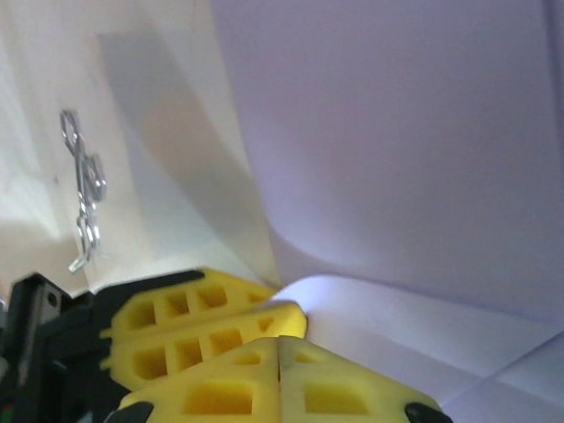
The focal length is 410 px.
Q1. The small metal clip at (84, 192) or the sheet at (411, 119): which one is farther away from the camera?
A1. Farther: the small metal clip

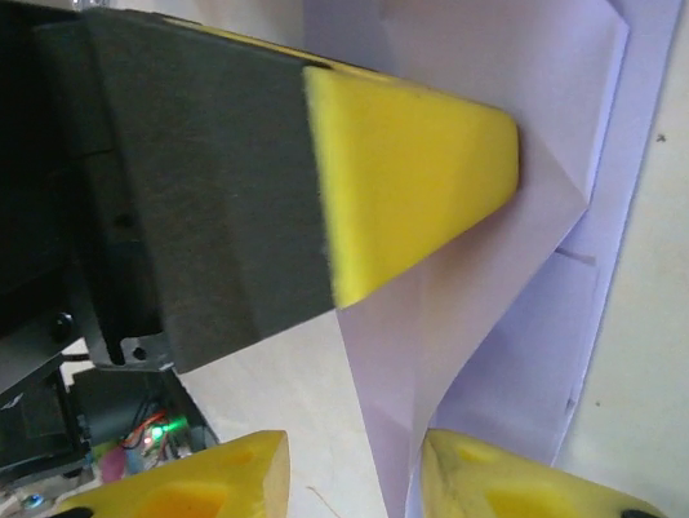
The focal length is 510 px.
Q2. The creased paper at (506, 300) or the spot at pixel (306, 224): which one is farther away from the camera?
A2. Farther: the creased paper at (506, 300)

